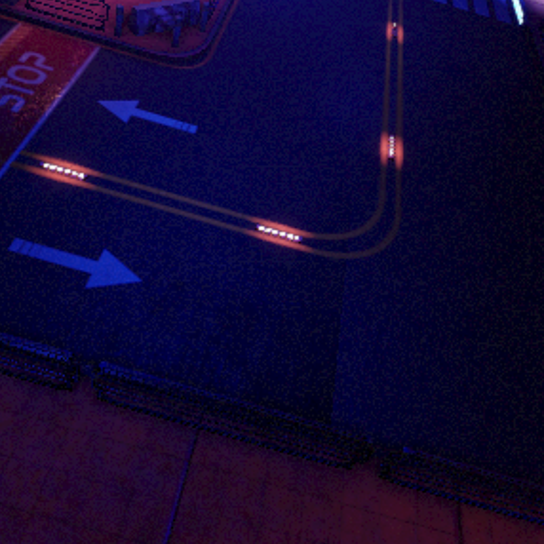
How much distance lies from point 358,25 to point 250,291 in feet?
47.6

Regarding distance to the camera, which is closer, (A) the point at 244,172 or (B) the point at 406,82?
(A) the point at 244,172

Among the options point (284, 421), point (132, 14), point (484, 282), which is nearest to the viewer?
point (284, 421)

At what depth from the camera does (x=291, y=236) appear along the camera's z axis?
50.5 feet

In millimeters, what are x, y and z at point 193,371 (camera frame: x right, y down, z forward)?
(-1585, 1892, 12598)

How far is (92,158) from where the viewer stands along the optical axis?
1548 cm

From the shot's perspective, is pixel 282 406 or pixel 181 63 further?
pixel 181 63

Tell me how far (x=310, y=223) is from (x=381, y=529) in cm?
732

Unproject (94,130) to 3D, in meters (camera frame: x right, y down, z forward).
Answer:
(-4.85, -3.92, 16.13)

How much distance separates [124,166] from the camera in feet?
51.1

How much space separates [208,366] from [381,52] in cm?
1523

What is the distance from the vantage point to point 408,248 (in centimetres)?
1620

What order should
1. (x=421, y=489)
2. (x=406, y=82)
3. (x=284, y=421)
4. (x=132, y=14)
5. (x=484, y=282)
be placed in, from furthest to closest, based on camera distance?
1. (x=406, y=82)
2. (x=132, y=14)
3. (x=484, y=282)
4. (x=421, y=489)
5. (x=284, y=421)

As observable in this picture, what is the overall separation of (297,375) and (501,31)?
2087 cm

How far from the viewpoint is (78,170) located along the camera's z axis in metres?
15.1

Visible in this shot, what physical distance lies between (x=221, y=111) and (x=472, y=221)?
8.06 metres

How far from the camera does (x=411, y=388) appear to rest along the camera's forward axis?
44.6 ft

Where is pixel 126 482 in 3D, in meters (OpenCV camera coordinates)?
(-2.46, 3.43, 10.89)

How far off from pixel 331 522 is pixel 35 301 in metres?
7.08

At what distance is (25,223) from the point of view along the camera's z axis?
1377cm

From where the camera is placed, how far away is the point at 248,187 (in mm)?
16186

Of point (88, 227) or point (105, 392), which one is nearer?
point (105, 392)

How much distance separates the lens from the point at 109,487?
10.8 meters
